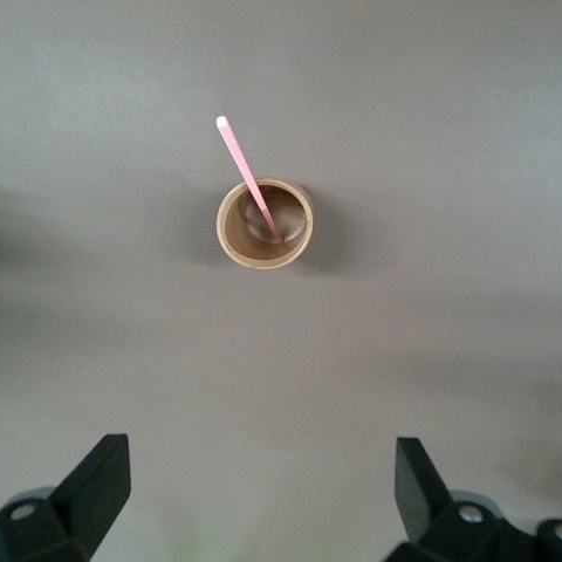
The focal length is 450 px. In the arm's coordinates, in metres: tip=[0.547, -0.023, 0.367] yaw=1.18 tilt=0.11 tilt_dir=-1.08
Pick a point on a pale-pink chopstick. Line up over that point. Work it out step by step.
Pale-pink chopstick: pixel (221, 122)
Where the gripper would land: (306, 270)
Error right in the image ≈ -0.046 m
Error up in the image ≈ 0.136 m
Image right, in the arm's axes = (cos(yaw), sin(yaw)) = (cos(1.18), sin(1.18)) = (0.381, 0.925)
Image up, in the arm's axes = (-sin(yaw), cos(yaw)) = (-0.925, 0.381)
Move = error right × image right + error up × image up = -0.046 × (0.381, 0.925) + 0.136 × (-0.925, 0.381) = (-0.143, 0.009) m
Goal = tip + move = (0.547, -0.023) + (-0.143, 0.009) = (0.404, -0.014) m
Length of the move = √((-0.143)² + 0.009²) = 0.143 m
Lined up already (within 0.02 m)? 0.143 ≥ 0.02, so no
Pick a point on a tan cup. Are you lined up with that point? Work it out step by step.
Tan cup: pixel (245, 237)
Where the gripper would land: (306, 270)
Error right in the image ≈ -0.061 m
Error up in the image ≈ 0.044 m
Image right, in the arm's axes = (cos(yaw), sin(yaw)) = (cos(1.18), sin(1.18)) = (0.381, 0.925)
Image up, in the arm's axes = (-sin(yaw), cos(yaw)) = (-0.925, 0.381)
Move = error right × image right + error up × image up = -0.061 × (0.381, 0.925) + 0.044 × (-0.925, 0.381) = (-0.064, -0.040) m
Goal = tip + move = (0.547, -0.023) + (-0.064, -0.040) = (0.483, -0.063) m
Length of the move = √((-0.064)² + (-0.040)²) = 0.075 m
Lined up (within 0.02 m)? 0.075 ≥ 0.02, so no
